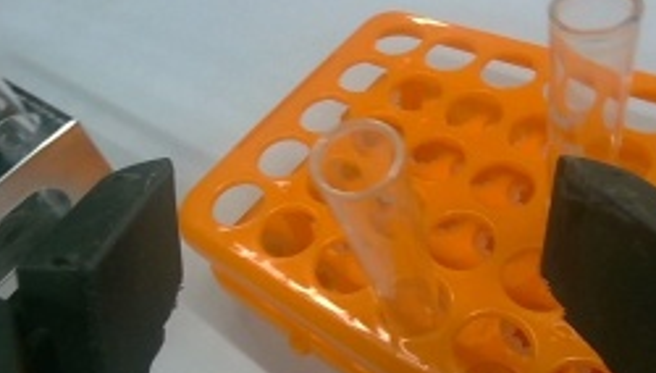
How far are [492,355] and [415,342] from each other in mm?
18

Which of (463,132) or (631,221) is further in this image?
(463,132)

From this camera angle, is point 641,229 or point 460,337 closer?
point 641,229

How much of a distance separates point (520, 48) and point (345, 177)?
5.03 inches

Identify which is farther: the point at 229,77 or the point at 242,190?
the point at 229,77

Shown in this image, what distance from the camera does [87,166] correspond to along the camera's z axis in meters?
0.20

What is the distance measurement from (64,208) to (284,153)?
0.08m

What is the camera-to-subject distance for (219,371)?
19.8cm

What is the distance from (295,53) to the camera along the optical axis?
31.0cm

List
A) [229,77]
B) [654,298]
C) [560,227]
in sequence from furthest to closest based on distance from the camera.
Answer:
[229,77]
[560,227]
[654,298]

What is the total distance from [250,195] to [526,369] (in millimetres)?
104

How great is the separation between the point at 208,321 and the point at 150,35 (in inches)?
8.42

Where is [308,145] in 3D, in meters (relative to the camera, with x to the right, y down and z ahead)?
(-0.007, -0.014, 0.193)

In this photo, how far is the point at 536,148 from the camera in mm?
172

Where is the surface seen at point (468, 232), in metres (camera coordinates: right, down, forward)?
(0.038, 0.013, 0.157)

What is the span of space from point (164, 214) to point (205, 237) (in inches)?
3.38

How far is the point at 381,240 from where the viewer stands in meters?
0.10

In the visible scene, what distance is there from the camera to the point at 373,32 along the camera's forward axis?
22.3cm

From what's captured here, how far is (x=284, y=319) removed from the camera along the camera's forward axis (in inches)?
6.94

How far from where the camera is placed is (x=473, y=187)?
0.547 feet

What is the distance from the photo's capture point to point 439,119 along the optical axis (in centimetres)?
18.6

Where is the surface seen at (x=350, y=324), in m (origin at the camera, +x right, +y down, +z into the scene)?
(0.006, 0.035, 0.146)

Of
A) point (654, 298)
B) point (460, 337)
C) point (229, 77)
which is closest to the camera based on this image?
point (654, 298)
